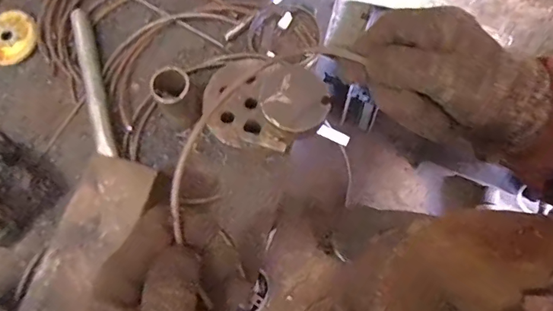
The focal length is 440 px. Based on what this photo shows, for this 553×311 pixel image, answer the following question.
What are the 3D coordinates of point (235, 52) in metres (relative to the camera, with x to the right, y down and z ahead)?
(-0.051, -0.129, 0.547)

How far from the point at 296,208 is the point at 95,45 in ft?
2.931

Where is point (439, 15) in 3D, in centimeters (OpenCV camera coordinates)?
(12.0, -10.3, 32.0)

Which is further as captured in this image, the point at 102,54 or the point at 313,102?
the point at 102,54

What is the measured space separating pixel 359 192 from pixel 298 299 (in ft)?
1.185

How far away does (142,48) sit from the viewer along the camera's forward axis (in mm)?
543

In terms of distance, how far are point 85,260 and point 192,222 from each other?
14.5cm

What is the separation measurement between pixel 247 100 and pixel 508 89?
10.52 inches

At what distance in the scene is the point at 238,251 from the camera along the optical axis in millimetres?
471

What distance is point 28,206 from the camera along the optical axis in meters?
0.456

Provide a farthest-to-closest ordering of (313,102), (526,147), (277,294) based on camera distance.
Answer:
(277,294), (313,102), (526,147)

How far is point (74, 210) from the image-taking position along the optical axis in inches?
14.29

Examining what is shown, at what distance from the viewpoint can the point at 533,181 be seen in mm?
378

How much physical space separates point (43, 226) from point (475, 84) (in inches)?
17.94

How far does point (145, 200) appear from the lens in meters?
0.365

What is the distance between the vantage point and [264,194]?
49.3 cm

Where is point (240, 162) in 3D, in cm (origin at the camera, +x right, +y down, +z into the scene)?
(-4.2, 0.8, 50.7)

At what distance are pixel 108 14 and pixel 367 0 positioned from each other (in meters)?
0.682

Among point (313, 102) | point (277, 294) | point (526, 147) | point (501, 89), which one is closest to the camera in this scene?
point (501, 89)

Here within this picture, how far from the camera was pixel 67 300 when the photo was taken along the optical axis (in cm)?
33.7

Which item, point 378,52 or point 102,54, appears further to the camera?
point 102,54

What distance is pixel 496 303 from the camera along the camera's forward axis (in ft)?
0.948
